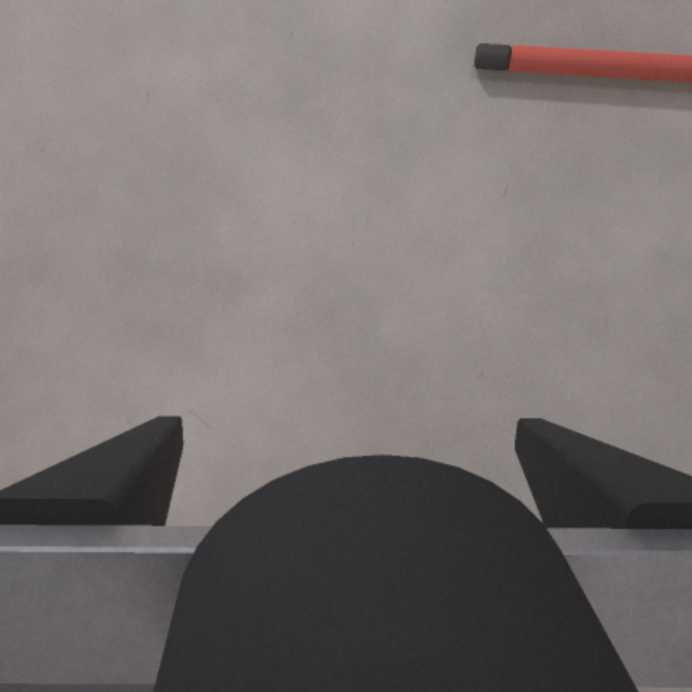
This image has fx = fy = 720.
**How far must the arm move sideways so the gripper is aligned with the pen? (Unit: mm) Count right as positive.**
99

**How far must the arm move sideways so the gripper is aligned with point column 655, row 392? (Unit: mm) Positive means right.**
110

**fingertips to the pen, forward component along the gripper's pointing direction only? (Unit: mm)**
125

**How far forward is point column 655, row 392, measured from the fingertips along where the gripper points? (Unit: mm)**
85

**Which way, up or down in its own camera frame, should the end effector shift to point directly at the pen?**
up

